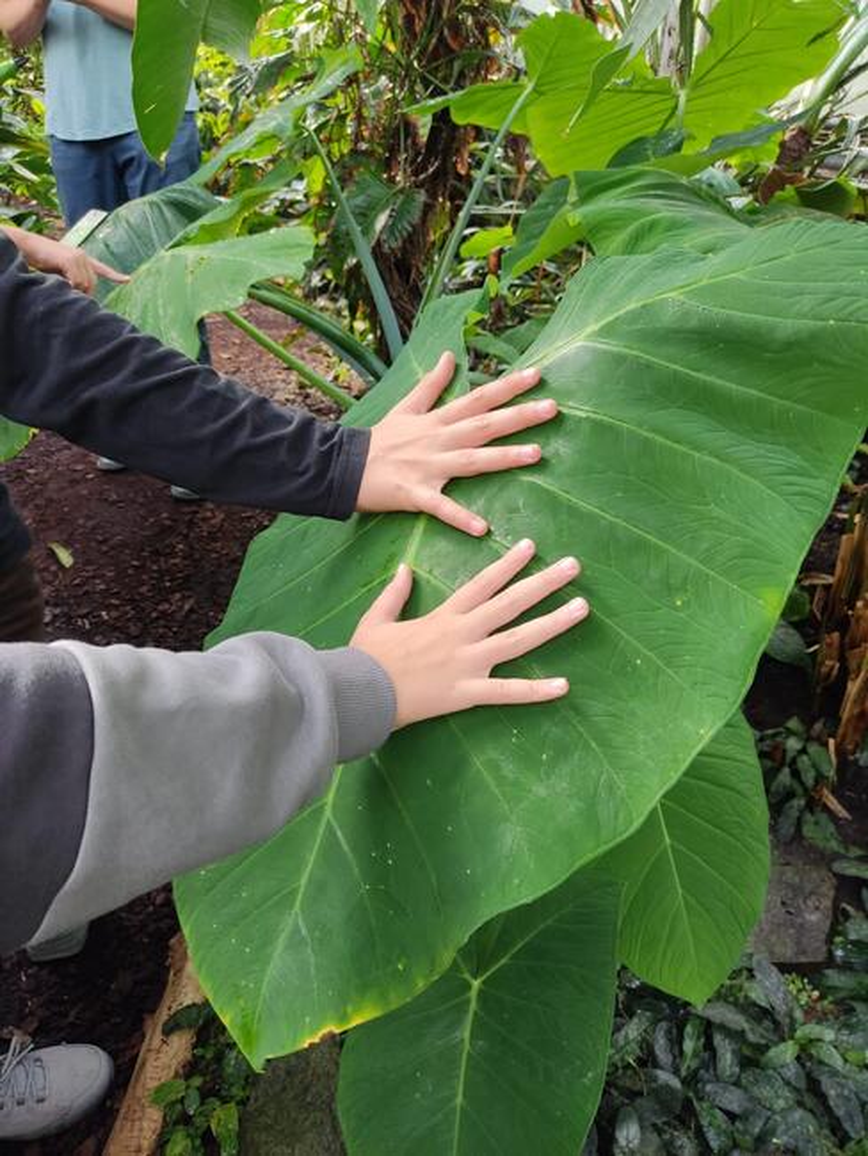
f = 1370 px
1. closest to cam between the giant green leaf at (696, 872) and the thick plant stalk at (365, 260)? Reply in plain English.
From the camera's viewpoint, the closer of the giant green leaf at (696, 872) and the thick plant stalk at (365, 260) is the giant green leaf.
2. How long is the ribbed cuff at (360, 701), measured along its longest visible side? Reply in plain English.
Measured end to end, the ribbed cuff at (360, 701) is approximately 0.074 m.
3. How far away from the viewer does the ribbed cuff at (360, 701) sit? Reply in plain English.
The distance between the camera and the ribbed cuff at (360, 701) comes out to 0.926 m.
